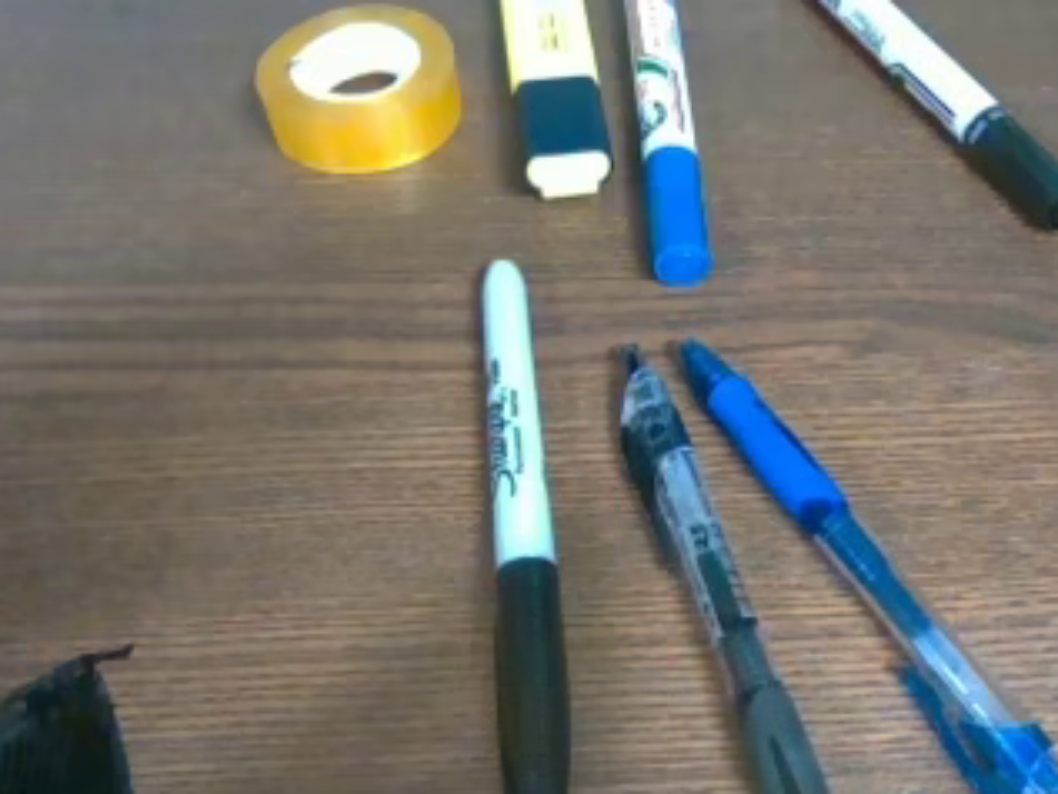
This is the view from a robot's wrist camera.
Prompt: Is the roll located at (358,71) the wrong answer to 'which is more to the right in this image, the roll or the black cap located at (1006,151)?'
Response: yes

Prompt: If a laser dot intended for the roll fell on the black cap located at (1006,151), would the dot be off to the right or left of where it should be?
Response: right

